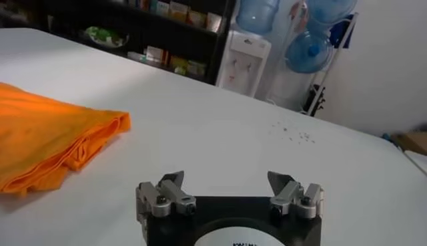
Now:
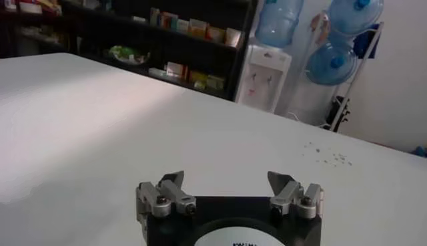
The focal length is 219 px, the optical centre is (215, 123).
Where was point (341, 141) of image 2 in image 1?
[309, 122]
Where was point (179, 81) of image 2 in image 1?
[160, 66]
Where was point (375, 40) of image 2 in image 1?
[350, 30]
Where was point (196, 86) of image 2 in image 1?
[177, 71]
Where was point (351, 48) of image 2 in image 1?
[328, 37]
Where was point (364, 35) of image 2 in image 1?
[340, 25]
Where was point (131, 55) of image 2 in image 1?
[109, 38]
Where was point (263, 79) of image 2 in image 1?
[243, 65]
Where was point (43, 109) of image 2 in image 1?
[5, 84]
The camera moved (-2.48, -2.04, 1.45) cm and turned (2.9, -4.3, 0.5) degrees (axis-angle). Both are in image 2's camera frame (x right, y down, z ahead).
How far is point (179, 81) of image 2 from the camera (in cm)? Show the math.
In image 1: (160, 66)
Lens distortion: small
Without the rotation = (160, 66) rotated by (-2.9, 4.3, -0.5) degrees = (177, 79)
Disparity in x = 177 − 179 = -2 px, too small to triangulate
Estimated depth ≈ 183.7 cm
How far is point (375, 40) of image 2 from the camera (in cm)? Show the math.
In image 1: (350, 30)
Lens distortion: small
Without the rotation = (350, 30) rotated by (-2.9, 4.3, -0.5) degrees = (370, 37)
Disparity in x = 370 − 375 = -5 px, too small to triangulate
Estimated depth ≈ 127.7 cm
